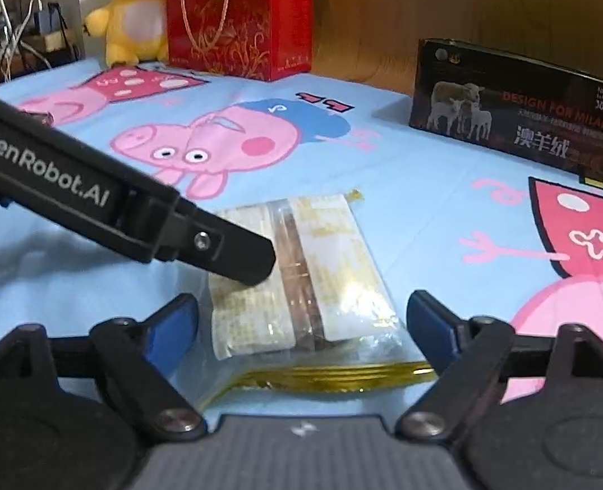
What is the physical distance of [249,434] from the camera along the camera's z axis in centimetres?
5.8

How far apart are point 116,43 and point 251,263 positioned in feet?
2.016

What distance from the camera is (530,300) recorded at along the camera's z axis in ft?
0.574

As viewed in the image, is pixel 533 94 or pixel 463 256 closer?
pixel 463 256

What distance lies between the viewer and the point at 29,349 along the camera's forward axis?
74 millimetres

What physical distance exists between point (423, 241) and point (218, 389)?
13.7cm

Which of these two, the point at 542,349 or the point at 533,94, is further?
the point at 533,94

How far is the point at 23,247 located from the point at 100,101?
0.294m

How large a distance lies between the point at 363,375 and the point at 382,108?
351mm

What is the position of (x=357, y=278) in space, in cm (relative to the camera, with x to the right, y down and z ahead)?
(1.8, 1.1, 13.8)

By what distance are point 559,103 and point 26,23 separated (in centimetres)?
92.6

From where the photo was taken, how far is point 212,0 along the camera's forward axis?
489 millimetres

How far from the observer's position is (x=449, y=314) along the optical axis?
10.9 cm

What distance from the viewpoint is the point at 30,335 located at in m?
0.077

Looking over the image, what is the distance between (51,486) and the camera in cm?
4.1

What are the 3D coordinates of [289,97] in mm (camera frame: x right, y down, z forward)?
(-13, -160, 437)

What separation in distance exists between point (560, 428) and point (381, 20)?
0.555 m

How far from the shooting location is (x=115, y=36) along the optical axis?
559 mm

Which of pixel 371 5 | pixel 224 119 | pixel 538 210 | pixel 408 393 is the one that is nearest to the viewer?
pixel 408 393

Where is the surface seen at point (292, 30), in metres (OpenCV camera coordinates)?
(-0.012, -0.284, 0.506)

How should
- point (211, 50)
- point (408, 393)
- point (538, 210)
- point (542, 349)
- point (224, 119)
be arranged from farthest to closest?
point (211, 50), point (224, 119), point (538, 210), point (408, 393), point (542, 349)

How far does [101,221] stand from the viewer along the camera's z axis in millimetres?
90

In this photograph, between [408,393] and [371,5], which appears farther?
[371,5]
